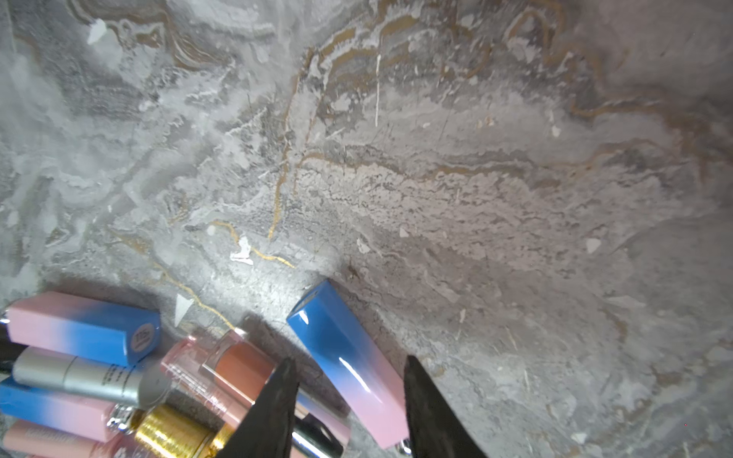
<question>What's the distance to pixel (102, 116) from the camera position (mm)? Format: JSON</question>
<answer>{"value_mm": 129}</answer>
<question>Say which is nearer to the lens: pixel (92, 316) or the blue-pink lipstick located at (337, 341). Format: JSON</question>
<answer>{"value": "blue-pink lipstick located at (337, 341)"}</answer>
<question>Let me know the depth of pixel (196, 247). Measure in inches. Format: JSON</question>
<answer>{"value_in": 5.2}</answer>
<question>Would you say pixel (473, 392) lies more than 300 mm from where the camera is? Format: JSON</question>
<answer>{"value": false}</answer>
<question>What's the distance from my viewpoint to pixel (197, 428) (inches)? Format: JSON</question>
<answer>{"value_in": 5.8}</answer>
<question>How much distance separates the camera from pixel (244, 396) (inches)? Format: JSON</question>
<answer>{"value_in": 4.7}</answer>
